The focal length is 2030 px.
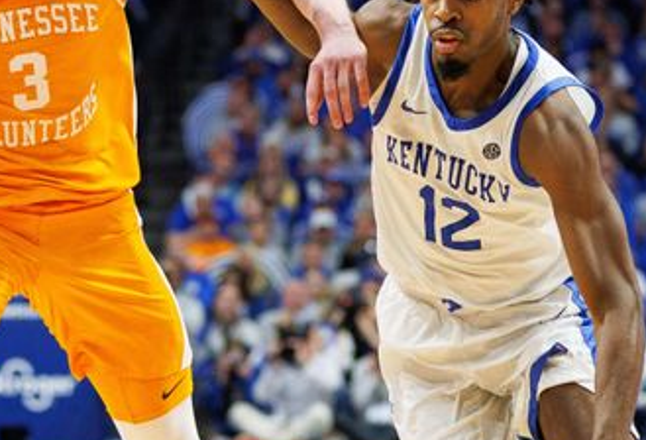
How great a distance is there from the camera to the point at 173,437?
203 inches

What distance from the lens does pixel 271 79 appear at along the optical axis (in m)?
18.4

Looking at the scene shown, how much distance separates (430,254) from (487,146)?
1.43ft

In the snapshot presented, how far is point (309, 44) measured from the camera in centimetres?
507

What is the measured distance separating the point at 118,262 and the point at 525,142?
1074 mm

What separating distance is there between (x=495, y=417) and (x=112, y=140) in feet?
4.16

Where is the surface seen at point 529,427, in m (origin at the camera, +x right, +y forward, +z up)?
(0.54, 5.25, -0.54)

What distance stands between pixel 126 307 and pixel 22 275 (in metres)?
0.28

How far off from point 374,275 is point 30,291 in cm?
1032

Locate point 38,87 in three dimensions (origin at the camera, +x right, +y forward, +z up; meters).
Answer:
(-0.71, 5.08, 0.33)

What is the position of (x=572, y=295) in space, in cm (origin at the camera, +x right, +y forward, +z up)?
(67, 543, -20)

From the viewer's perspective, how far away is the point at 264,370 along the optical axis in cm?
1514

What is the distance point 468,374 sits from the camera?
17.7ft

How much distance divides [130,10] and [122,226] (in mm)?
14429

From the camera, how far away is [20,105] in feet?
16.6

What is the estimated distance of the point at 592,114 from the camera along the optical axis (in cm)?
502

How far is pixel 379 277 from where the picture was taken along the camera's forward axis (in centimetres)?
1549

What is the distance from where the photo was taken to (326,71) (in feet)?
15.1
